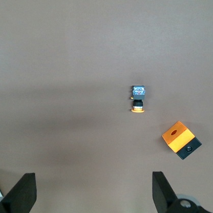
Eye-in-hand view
Sideways distance, fingertips to the button at column 181, row 139, in mm? Leave out the unit. Use signs: + is right.
+219
How far should the end effector advance along its axis to be level with the button at column 181, row 139, in mm? Leave out the unit.
373
